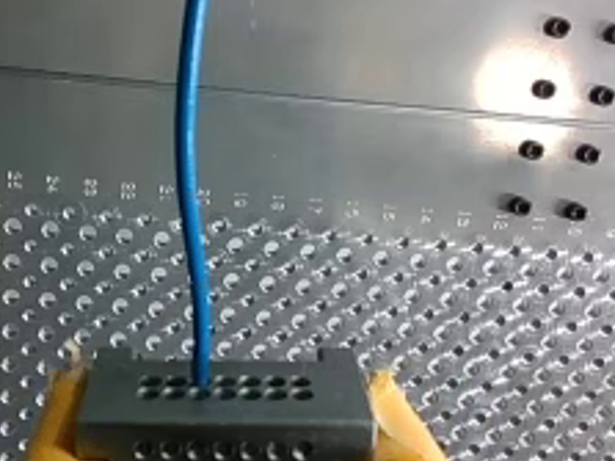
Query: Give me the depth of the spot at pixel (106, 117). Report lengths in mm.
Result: 422
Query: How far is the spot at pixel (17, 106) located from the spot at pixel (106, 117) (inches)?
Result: 1.8
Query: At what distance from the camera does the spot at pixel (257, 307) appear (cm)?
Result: 45.7
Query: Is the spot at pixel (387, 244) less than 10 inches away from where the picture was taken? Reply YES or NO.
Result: NO
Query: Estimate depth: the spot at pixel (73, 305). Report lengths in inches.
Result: 17.5
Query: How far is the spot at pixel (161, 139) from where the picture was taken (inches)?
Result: 16.9
